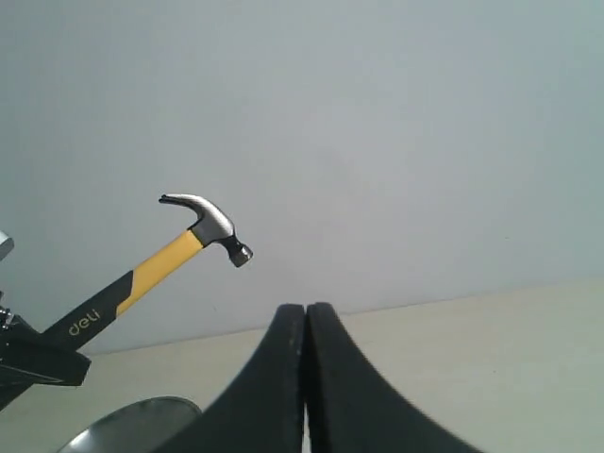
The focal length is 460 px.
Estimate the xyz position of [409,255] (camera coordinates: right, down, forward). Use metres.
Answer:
(0.161, 0.072, 0.690)

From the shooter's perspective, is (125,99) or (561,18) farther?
(125,99)

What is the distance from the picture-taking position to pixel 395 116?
61.8 cm

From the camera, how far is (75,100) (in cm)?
69.0

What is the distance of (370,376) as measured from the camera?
0.082 metres

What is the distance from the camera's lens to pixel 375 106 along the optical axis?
0.617 metres

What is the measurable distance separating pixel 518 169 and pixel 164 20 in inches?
19.90

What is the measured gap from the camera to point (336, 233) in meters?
0.697

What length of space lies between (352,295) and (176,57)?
0.437m

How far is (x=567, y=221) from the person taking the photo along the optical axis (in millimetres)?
631

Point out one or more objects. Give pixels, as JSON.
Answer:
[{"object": "hammer", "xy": [179, 248]}]

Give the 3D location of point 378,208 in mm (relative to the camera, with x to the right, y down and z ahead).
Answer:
(113, 2, 670)

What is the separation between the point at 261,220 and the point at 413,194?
0.229 meters

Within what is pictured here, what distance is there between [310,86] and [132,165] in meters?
0.301

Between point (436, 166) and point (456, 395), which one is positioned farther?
point (436, 166)

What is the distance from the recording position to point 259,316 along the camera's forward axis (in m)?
0.778

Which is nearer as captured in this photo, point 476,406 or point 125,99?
point 476,406

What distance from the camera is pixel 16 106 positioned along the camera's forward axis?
0.712m
